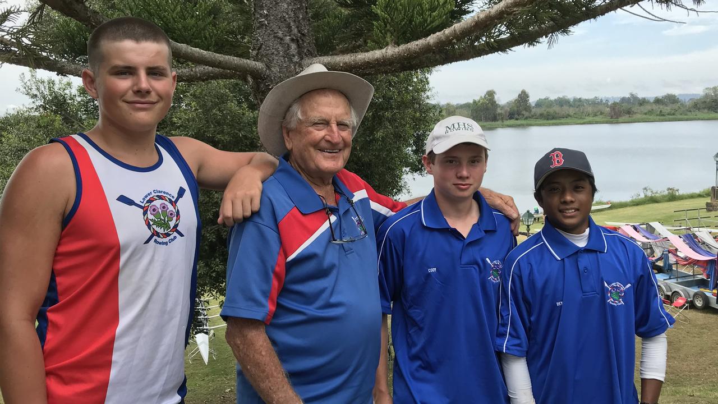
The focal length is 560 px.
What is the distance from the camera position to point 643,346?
2406 mm

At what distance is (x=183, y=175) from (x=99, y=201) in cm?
35

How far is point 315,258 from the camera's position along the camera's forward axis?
197 centimetres

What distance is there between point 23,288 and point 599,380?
2.10 metres

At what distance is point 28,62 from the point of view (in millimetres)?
3701

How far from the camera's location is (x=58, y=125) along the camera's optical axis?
11.3 m

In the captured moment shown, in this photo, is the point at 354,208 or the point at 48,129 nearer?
the point at 354,208

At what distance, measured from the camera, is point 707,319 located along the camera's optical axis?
14602 mm

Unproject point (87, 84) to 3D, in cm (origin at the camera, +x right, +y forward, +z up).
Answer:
(-98, 201, 42)

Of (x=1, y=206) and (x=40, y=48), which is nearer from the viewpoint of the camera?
(x=1, y=206)

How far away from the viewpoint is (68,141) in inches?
72.9

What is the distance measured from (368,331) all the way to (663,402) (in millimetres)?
7805

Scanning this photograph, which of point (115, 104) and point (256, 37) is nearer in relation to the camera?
point (115, 104)

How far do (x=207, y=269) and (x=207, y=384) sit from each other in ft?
20.3

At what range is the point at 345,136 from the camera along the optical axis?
217 centimetres

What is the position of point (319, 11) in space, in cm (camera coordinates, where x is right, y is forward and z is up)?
(-40, 555, 190)

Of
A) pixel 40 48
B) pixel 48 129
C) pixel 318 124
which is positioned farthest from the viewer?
pixel 48 129

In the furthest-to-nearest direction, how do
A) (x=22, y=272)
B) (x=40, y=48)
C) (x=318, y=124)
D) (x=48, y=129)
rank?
(x=48, y=129) → (x=40, y=48) → (x=318, y=124) → (x=22, y=272)

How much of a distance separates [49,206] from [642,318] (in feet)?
7.54

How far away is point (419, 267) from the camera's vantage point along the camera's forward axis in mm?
2389

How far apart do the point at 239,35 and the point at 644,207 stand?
39168mm

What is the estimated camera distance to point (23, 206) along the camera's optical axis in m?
1.71

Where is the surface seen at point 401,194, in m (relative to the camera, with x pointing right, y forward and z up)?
(0.87, 11.30, 0.15)
